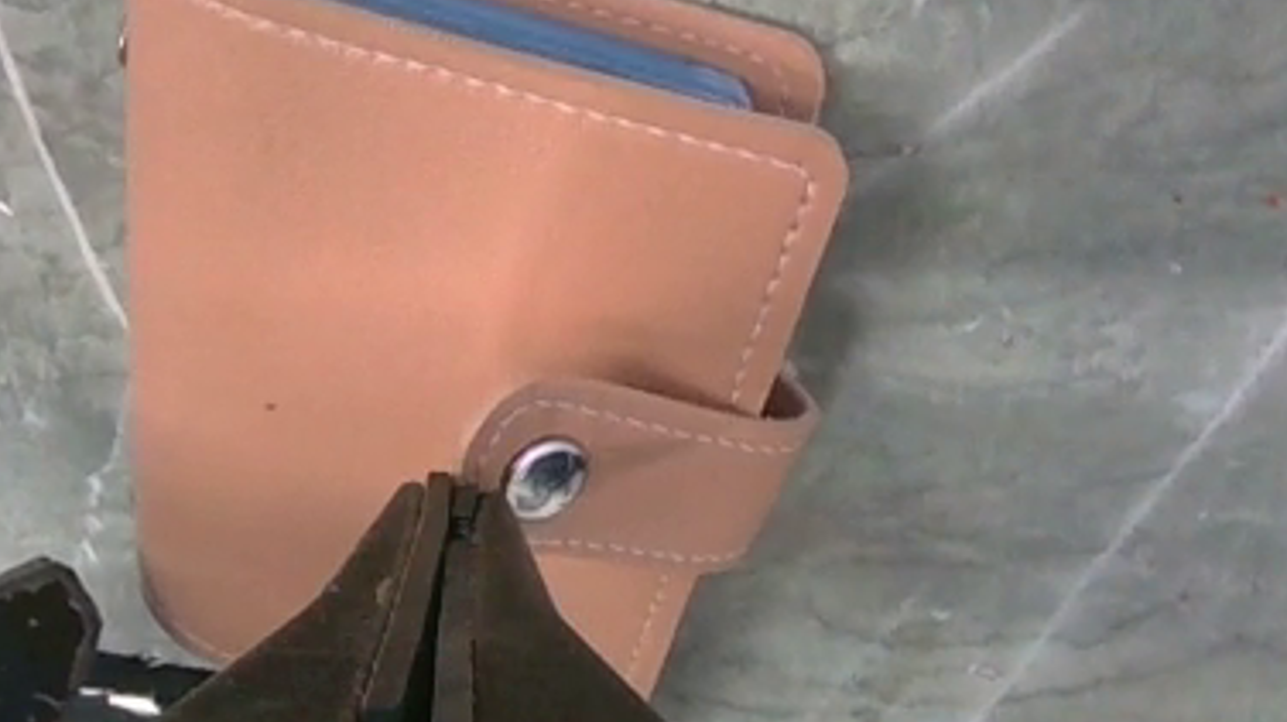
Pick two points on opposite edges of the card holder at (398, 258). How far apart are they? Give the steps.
Real span ~ 7.7 cm
Edges: (128, 265), (800, 314)
Span in the image = sqrt((800 - 128)**2 + (314 - 265)**2) = 674 px
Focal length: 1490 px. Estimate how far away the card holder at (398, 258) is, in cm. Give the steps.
Distance from the camera = focal length * real span / span in the image = 1490 * 7.7 / 674 = 17.0 cm
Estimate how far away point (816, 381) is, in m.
0.175
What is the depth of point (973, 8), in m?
0.144
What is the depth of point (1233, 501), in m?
0.167
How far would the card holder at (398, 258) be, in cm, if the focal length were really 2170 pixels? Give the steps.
Distance from the camera = focal length * real span / span in the image = 2170 * 7.7 / 674 = 24.8 cm
